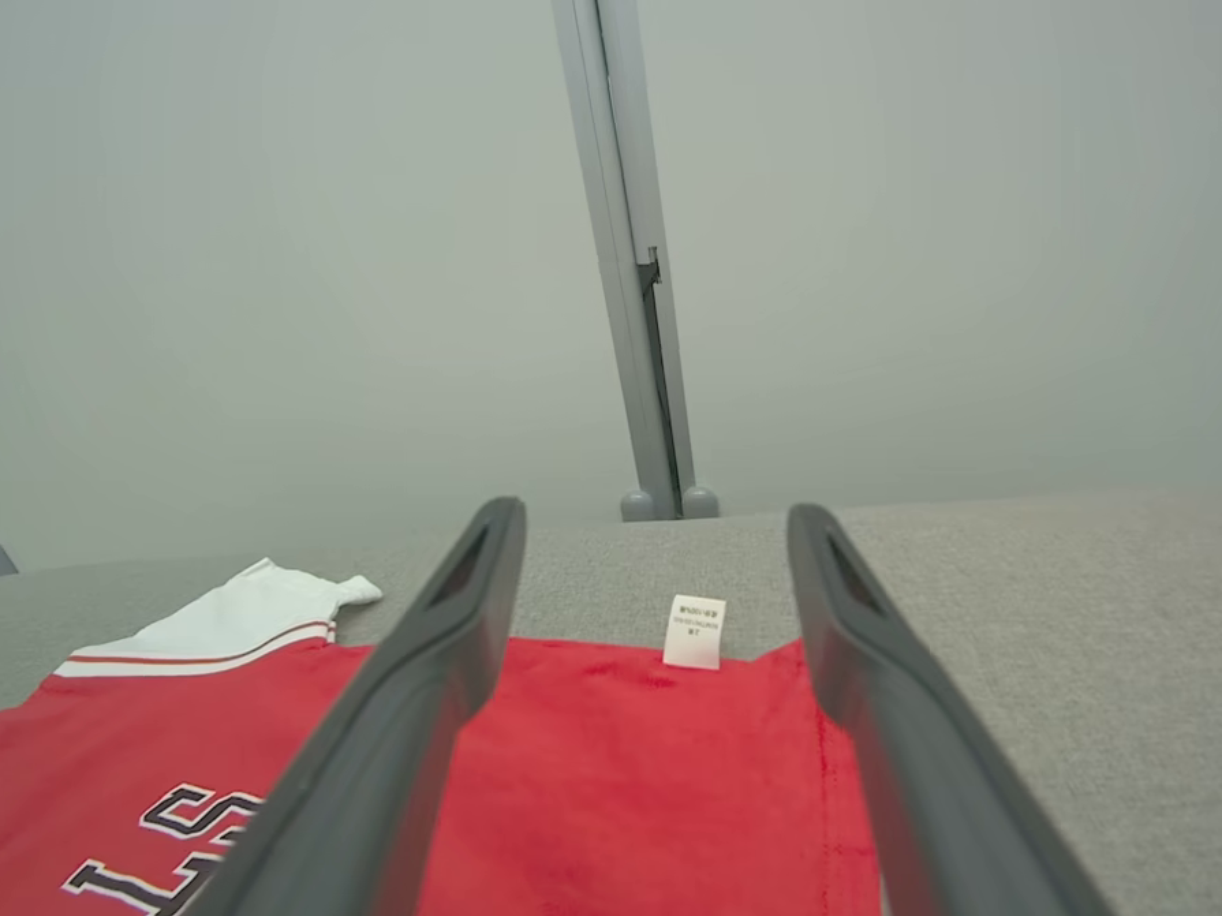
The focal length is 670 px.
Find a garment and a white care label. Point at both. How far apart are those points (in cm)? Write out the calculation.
Garment: pixel (651, 851), depth ≈ 22.0 cm
White care label: pixel (695, 619), depth ≈ 28.9 cm
Offset across the image ≈ 6.6 cm
Depth offset = 28.9 − 22.0 = 6.9 cm
Total distance = √(offset across the image² + depth offset²) = √(6.6² + 6.9²) = 9.5 cm
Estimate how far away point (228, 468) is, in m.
0.79
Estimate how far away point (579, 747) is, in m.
0.26
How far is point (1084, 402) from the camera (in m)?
0.62
